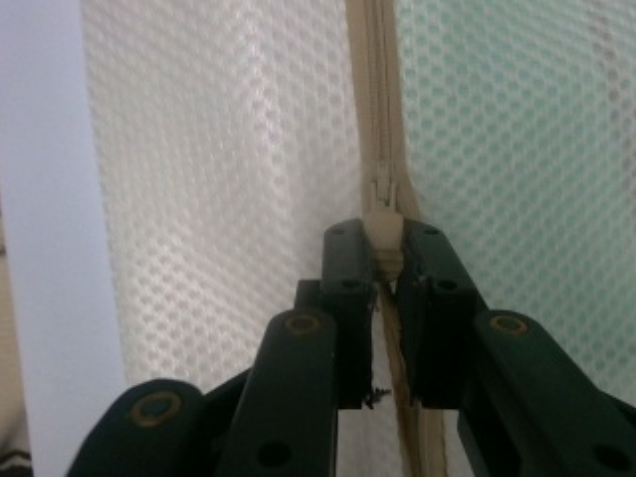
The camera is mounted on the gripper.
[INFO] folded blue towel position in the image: Not in this picture
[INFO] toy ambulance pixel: Toy ambulance not found
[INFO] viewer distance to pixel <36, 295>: 13cm
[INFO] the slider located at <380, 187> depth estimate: 10cm
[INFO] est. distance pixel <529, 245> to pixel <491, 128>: 4cm
